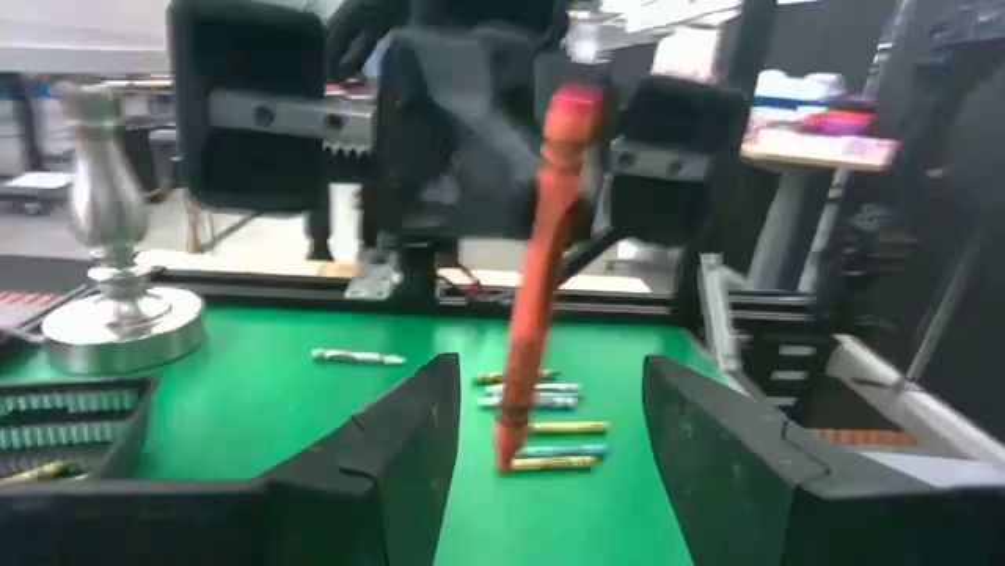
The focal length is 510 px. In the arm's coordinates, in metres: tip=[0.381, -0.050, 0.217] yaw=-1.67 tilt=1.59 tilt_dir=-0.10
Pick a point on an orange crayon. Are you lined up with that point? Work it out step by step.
Orange crayon: pixel (540, 269)
Spot straight below the gripper: (553, 376)
Gap right in the picture ≈ -0.006 m
Gap up in the picture ≈ -0.001 m
Picture right, in the arm's axes = (cos(yaw), sin(yaw)) = (cos(-1.67), sin(-1.67)) = (-0.099, -0.995)
Picture up, in the arm's axes = (-sin(yaw), cos(yaw)) = (0.995, -0.099)
Move = gap right × picture right + gap up × picture up = -0.006 × (-0.099, -0.995) + (-0.001) × (0.995, -0.099) = (0.000, 0.006) m
Target = tip + move = (0.381, -0.050) + (0.000, 0.006) = (0.381, -0.044) m
Distance to move = √(0.000² + 0.006²) = 0.006 m
Lined up (within 0.02 m)? 0.006 < 0.02, so yes
